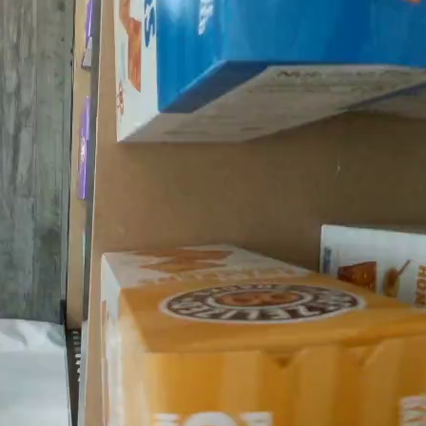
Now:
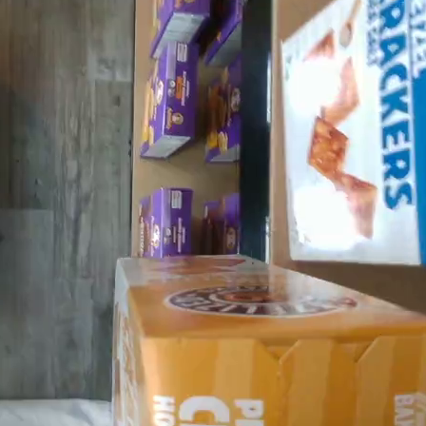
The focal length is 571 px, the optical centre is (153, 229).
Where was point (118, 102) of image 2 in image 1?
[62, 7]
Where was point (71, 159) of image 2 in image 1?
[10, 68]
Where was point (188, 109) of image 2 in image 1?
hidden
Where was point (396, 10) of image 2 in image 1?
out of view
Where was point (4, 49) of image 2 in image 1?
out of view
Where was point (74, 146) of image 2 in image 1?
[13, 55]
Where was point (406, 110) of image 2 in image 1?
out of view
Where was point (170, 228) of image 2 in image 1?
hidden
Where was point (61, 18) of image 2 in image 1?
out of view
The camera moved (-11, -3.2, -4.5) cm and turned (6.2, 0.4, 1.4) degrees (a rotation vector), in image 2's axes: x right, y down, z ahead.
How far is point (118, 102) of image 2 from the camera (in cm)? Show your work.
In image 1: (62, 7)
Lens distortion: small
Corrected for the turn = (62, 7) rotated by (-6.2, -0.4, -1.4) degrees = (57, 78)
Shift in x = 57 - 118 = -61 px
Pixels from centre = 57 - 153 = -96 px
Depth = (focal length * move right - pixels from centre * move ahead) / shift = (571 * (-11) - (-96) * (-4.5)) / (-61) = (-6281 - 432) / (-61) = -6713 / (-61) = 110.0 cm
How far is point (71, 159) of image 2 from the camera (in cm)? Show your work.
In image 1: (10, 68)
Lens distortion: small
Corrected for the turn = (10, 68) rotated by (-6.2, -0.4, -1.4) degrees = (6, 136)
Shift in x = 6 - 71 = -65 px
Pixels from centre = 6 - 153 = -147 px
Depth = (focal length * move right - pixels from centre * move ahead) / shift = (571 * (-11) - (-147) * (-4.5)) / (-65) = (-6281 - 661.5) / (-65) = -6942.5 / (-65) = 106.8 cm
